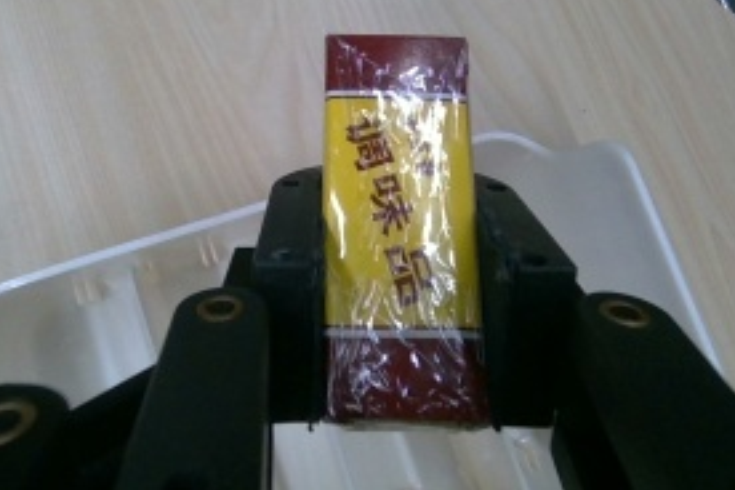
the packet at (406, 379) estimated length (cm): 5.8
the packet at (406, 379)_width (cm): 2.1
the white plastic tray at (62, 328) distance from lens (cm): 23.4
the packet at (406, 379) observed depth (cm): 7.9
